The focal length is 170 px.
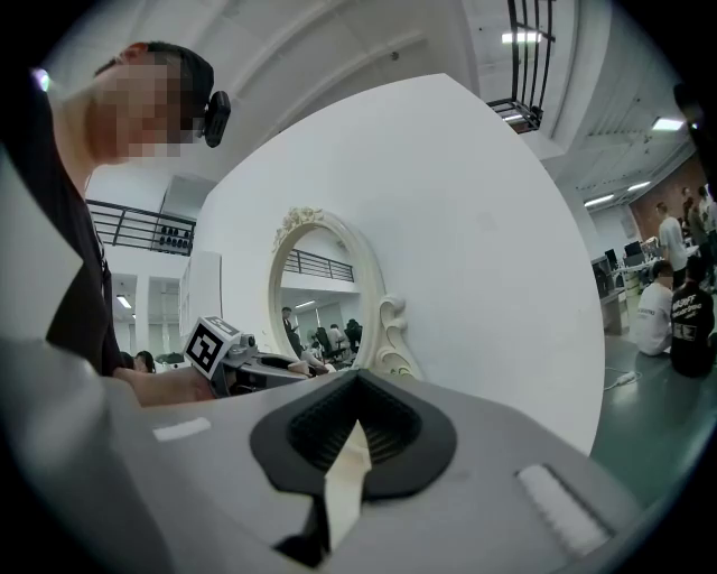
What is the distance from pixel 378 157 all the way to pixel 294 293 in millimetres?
619

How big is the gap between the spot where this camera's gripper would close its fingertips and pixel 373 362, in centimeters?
35.7

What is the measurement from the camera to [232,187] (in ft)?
4.25

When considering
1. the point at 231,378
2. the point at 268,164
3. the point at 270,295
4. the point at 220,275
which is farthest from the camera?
the point at 220,275

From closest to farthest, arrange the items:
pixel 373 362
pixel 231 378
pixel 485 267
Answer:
pixel 231 378
pixel 485 267
pixel 373 362

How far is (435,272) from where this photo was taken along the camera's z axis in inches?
15.85

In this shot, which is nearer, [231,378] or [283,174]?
[231,378]

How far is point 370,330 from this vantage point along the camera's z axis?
1.421 ft

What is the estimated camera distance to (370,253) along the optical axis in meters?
0.47

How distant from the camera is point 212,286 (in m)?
1.11

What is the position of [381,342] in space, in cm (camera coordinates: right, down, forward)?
(5.9, 14.7, 42.5)

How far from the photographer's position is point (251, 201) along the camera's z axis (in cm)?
97.8

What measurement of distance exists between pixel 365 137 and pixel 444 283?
62.9cm

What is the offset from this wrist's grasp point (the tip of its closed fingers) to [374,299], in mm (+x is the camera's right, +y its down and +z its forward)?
(48, -17, 329)

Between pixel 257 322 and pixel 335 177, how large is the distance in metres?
0.78

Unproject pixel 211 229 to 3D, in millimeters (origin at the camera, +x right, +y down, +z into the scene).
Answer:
(-1693, -651, 1521)

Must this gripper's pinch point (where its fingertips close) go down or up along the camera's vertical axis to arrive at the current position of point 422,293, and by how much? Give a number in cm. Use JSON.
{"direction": "up", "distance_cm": 3.5}

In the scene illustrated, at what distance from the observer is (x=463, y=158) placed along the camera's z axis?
1.219 feet

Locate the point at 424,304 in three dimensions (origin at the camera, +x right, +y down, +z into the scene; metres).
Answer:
(0.165, 0.046, 0.410)

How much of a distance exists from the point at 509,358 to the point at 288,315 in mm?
770

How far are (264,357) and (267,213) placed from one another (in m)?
0.85

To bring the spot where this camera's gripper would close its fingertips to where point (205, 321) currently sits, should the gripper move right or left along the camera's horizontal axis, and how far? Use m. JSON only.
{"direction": "left", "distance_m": 0.205}

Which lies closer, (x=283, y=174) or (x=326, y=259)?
(x=326, y=259)

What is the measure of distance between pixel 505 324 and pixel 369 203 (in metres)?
0.51

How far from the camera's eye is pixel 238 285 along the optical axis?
956 millimetres

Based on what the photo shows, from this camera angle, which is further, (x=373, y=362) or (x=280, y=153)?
(x=280, y=153)

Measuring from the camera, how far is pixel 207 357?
0.17 metres
